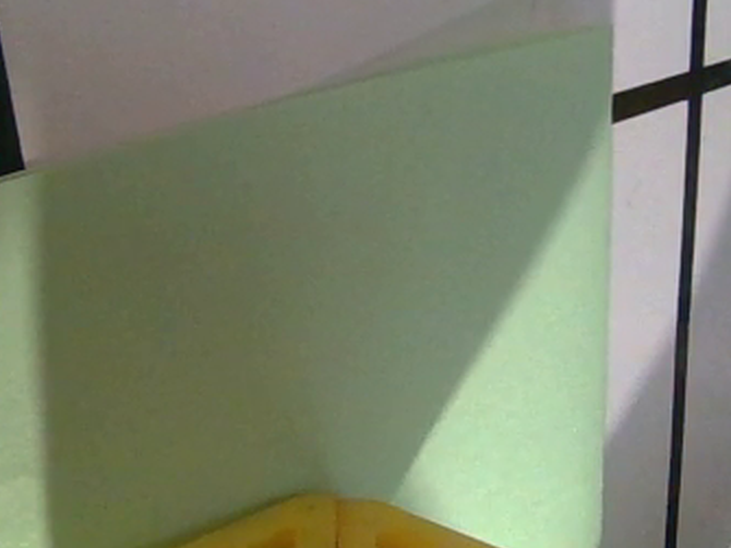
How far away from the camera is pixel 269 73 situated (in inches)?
3.02

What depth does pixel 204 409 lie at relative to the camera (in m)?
0.081

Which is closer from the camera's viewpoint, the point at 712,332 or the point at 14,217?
the point at 14,217

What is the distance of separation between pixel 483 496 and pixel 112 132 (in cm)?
7.1

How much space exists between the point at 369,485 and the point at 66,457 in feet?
0.124

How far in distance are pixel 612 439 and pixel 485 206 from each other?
5.2 cm

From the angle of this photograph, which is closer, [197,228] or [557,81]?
[197,228]

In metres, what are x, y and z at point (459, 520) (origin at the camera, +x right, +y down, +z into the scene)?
(0.012, 0.031, 0.112)

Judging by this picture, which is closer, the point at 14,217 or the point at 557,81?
the point at 14,217

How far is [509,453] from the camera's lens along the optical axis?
11.6 cm

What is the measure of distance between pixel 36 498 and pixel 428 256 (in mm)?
47

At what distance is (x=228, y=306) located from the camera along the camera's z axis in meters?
0.080

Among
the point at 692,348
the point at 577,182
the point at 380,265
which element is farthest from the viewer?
the point at 692,348

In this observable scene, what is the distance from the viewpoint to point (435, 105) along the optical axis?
92 millimetres

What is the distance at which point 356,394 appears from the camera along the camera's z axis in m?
0.094

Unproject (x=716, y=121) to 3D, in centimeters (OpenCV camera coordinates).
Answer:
(5.3, -2.3, 13.3)

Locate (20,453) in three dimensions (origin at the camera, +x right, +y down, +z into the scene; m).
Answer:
(-0.028, 0.015, 0.069)

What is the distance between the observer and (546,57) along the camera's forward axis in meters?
0.102

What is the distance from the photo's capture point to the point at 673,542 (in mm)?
157

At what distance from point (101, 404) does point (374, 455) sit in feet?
0.116

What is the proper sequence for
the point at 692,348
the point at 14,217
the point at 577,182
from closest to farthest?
the point at 14,217 → the point at 577,182 → the point at 692,348

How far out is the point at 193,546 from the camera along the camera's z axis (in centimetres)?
7.9
